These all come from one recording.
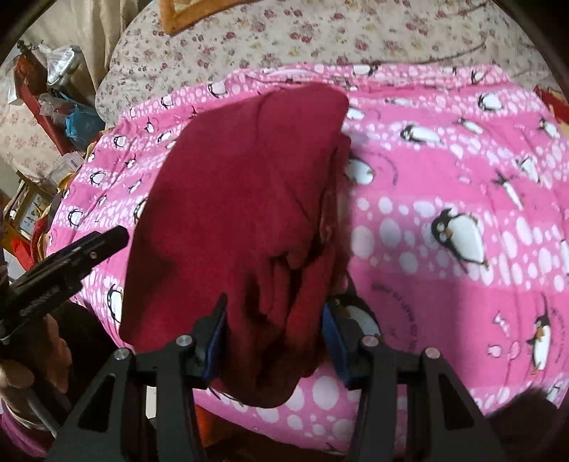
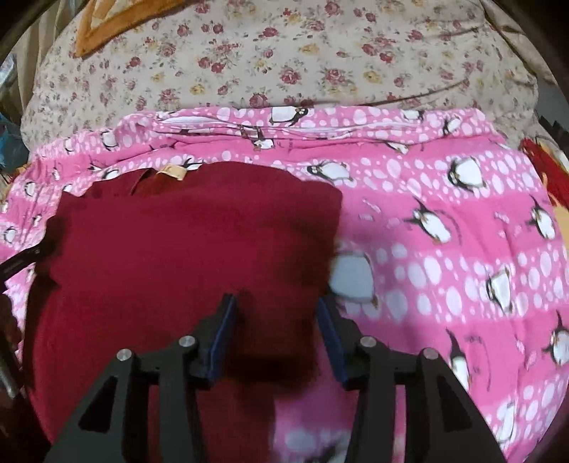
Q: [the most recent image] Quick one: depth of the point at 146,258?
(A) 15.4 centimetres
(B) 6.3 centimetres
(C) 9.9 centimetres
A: (A)
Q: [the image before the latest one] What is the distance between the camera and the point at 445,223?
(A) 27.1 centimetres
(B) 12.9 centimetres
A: (B)
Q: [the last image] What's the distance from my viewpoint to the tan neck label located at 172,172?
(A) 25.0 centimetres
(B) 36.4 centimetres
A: (A)
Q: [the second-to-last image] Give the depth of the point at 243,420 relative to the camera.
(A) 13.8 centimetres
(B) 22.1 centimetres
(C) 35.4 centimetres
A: (A)
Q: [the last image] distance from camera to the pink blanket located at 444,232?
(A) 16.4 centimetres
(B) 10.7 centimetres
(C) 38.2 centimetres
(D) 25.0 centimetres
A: (A)
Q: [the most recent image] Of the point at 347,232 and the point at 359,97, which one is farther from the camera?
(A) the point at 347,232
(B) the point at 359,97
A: (B)
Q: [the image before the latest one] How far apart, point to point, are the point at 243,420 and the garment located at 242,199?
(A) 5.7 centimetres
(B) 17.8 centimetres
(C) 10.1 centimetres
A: (B)
